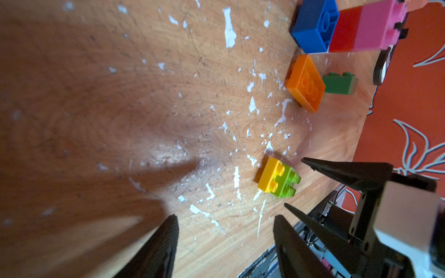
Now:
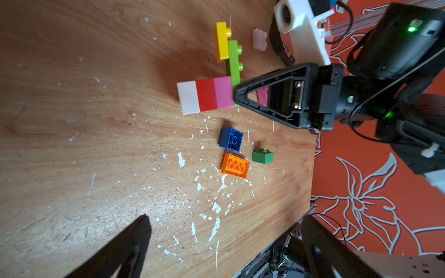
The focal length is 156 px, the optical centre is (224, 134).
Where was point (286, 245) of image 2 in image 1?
[324, 214]
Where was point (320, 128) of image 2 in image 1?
moved
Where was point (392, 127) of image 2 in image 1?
moved
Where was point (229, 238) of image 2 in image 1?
[276, 199]
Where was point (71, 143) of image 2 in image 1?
out of view
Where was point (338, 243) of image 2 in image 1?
on the gripper
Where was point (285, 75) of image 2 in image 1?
moved
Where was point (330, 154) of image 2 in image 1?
[385, 116]
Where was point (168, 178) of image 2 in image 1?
[202, 62]
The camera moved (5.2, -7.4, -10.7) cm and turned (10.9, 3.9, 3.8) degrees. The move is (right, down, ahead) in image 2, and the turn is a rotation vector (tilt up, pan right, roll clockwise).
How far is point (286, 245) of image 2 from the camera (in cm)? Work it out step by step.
Same point in image 1: (324, 214)
Lens distortion: small, but non-square pixels can throw off triangulation
Estimated depth ≈ 47.0 cm
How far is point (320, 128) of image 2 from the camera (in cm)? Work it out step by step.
Same point in image 1: it moved, so can't triangulate
Estimated depth ≈ 17.3 cm
